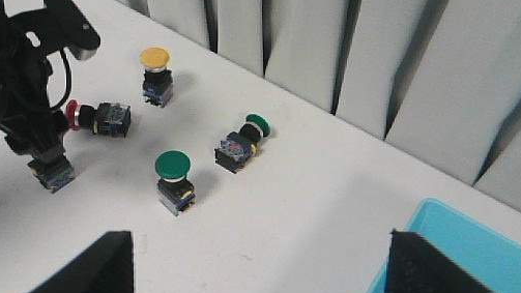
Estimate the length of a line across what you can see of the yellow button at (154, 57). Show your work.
Physical span ≈ 3.7 cm
Edges: (140, 57), (169, 57)
Span in the image = 169 - 140 = 29 px
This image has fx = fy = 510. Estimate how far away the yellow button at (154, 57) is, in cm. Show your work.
Depth = focal length · physical span / span in the image = 510 · 3.7 / 29 = 65.1 cm
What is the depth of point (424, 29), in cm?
55.4
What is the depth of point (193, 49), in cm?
79.8
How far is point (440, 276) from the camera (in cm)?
9.1
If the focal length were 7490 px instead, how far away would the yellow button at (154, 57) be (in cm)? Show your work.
Depth = focal length · physical span / span in the image = 7490 · 3.7 / 29 = 955.6 cm
